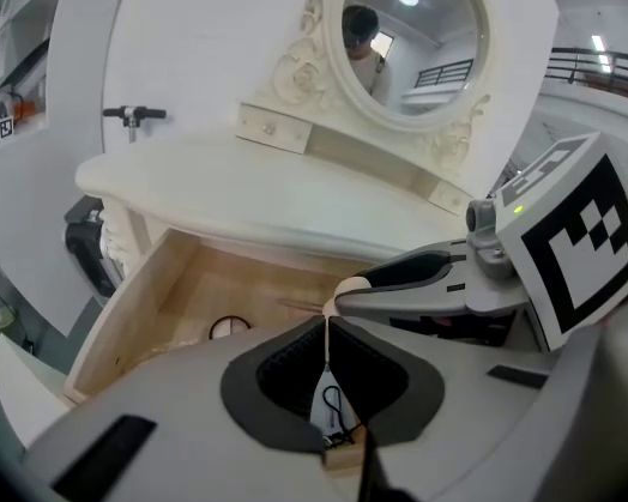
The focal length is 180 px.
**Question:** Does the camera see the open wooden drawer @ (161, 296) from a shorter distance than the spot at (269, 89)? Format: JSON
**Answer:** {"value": true}

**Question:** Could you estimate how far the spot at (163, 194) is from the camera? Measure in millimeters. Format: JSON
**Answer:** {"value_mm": 151}

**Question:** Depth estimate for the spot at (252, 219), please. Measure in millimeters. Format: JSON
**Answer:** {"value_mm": 165}

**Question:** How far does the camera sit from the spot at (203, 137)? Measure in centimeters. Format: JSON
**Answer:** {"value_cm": 30.6}

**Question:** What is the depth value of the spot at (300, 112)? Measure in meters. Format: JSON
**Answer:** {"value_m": 0.408}

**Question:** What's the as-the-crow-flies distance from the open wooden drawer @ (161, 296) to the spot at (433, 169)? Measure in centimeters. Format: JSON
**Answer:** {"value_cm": 62.2}

